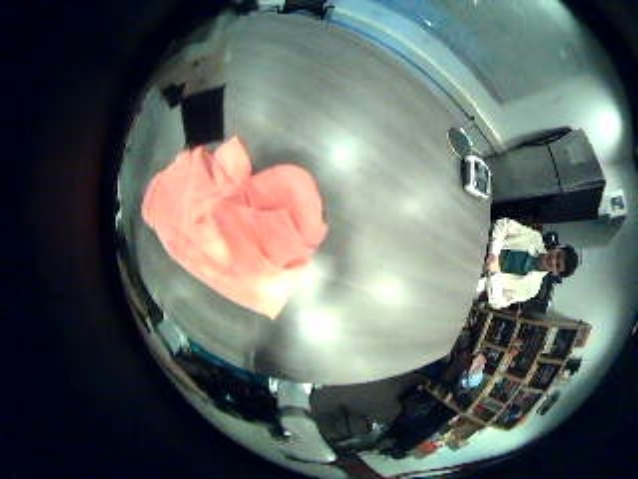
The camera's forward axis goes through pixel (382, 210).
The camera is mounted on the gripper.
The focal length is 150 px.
Which lies at the greater depth: the spot at pixel 294,86 or the spot at pixel 429,304?
A) the spot at pixel 294,86
B) the spot at pixel 429,304
B

At what distance from the camera does the spot at pixel 411,300 appear?
A) 95 centimetres
B) 59 centimetres
C) 151 centimetres
D) 37 centimetres
D

Given 70 centimetres, is the spot at pixel 377,338 nearer the camera than that?
A) No
B) Yes
B

Measure how far the spot at pixel 377,338 and the spot at pixel 449,98 are from each other.
A) 383 centimetres
B) 207 centimetres
B

How far away from the viewer does the spot at pixel 290,154 sit?
A) 47 centimetres
B) 16 centimetres
C) 27 centimetres
C

What distance is the spot at pixel 449,98 from the camera at?
A) 200 centimetres
B) 93 centimetres
C) 136 centimetres
C

